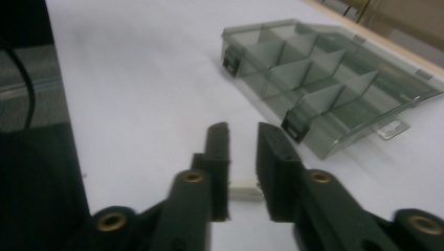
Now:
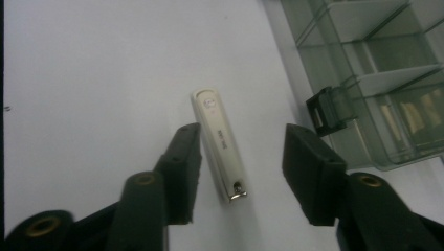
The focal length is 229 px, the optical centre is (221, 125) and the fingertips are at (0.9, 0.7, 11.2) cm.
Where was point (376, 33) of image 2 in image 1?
[305, 81]
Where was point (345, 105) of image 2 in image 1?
[302, 114]
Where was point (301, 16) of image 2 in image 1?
[256, 81]
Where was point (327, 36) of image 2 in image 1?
[279, 86]
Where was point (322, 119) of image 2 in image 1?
[295, 131]
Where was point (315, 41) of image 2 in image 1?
[272, 92]
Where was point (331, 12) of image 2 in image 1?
[274, 73]
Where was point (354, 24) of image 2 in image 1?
[289, 77]
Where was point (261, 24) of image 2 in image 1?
[234, 93]
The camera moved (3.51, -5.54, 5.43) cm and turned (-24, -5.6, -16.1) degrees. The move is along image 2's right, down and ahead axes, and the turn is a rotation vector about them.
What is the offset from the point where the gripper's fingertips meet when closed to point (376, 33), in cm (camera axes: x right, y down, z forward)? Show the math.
Match in image 1: (305, 81)
Lens distortion: small
With the camera's turn undone = (305, 81) rotated by (24, 5.6, 16.1) degrees = (375, -1)
Parallax in y = -1 − 33 = -34 px
Pixels from centre = -1 − 125 = -126 px
Depth = (focal length × move down − pixels from centre × move ahead) / parallax = (229 × (-5.54) − (-126) × 5.43) / (-34) = (-1268.66 − (-684.18)) / (-34) = -584.48 / (-34) = 17.2 cm
Right of the camera ≈ 11.8 cm
Down from the camera ≈ -7.0 cm
From the fingertips = (right, down, depth) − fingertips = (11.8, -7.0, 17.2) − (0.9, 0.7, 11.2) = (10.9, -7.7, 6.0) cm
If I closed now, would that point be between the fingertips? no
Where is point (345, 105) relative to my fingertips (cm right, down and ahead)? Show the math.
Match in image 1: (302, 114)
Lens distortion: small
With the camera's turn undone = (302, 114) rotated by (24, 5.6, 16.1) degrees = (352, 40)
Parallax in y = 40 − 105 = -65 px
Pixels from centre = 40 − 125 = -85 px
Depth = (focal length × move down − pixels from centre × move ahead) / parallax = (229 × (-5.54) − (-85) × 5.43) / (-65) = (-1268.66 − (-461.55)) / (-65) = -807.11 / (-65) = 12.4 cm
Right of the camera = (x − centre x) × depth / focal length = (345 − 221) × 12.4 / 229 = 6.7 cm
Down from the camera = (y − centre y) × depth / focal length = (105 − 125) × 12.4 / 229 = -1.1 cm
From the fingertips = (right, down, depth) − fingertips = (6.7, -1.1, 12.4) − (0.9, 0.7, 11.2) = (5.8, -1.8, 1.2) cm
If I closed now, would that point be between the fingertips? no
